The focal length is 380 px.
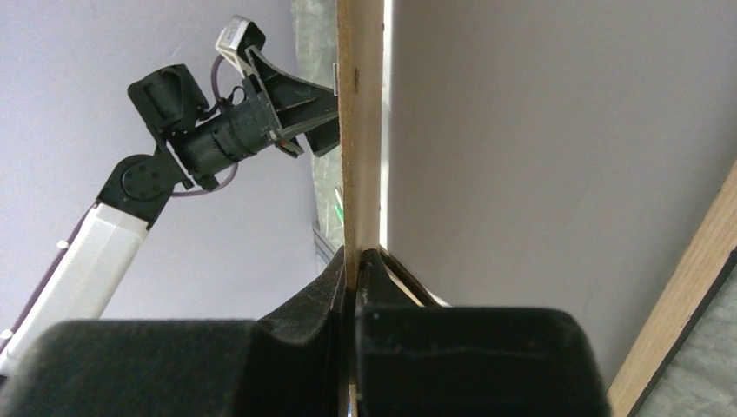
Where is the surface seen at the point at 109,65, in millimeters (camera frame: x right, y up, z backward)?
(-360, 191, -504)

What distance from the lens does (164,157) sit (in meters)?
0.397

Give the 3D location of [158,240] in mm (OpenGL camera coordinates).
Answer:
(-362, -56, -626)

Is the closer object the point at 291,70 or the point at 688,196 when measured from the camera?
the point at 688,196

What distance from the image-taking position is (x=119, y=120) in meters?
0.534

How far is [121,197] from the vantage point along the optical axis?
0.386 metres

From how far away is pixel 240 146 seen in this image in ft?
1.364

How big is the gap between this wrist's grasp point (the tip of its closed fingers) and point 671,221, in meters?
0.164

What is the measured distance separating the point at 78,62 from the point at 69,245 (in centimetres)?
26.1

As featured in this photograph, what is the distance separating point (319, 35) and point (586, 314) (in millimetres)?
450

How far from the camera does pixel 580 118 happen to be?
220 mm

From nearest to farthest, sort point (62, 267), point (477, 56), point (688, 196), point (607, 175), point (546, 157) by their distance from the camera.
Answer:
point (688, 196)
point (607, 175)
point (546, 157)
point (477, 56)
point (62, 267)

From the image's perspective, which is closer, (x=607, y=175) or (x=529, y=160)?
(x=607, y=175)

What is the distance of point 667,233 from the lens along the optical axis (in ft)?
0.641

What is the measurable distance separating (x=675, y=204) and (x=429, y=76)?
8.18 inches

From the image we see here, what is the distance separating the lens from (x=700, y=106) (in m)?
0.169

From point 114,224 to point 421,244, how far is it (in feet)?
1.056

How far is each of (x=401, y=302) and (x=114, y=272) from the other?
0.415m

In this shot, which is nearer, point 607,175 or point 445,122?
point 607,175

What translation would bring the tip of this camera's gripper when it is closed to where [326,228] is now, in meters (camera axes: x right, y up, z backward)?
(-0.088, -0.024, -0.573)

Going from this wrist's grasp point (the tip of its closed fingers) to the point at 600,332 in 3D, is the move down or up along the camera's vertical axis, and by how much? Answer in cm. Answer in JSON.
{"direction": "down", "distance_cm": 6.5}

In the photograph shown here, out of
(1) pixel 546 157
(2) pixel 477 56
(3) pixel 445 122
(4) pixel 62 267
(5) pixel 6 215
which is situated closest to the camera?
(1) pixel 546 157

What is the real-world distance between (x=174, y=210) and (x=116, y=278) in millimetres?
245

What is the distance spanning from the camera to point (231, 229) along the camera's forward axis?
68.6 centimetres

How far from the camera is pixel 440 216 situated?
0.376 meters

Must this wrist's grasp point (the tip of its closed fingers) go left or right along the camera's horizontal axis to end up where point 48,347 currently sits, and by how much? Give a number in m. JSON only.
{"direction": "left", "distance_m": 0.022}

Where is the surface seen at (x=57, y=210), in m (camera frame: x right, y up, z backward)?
(-0.458, -0.006, -0.538)
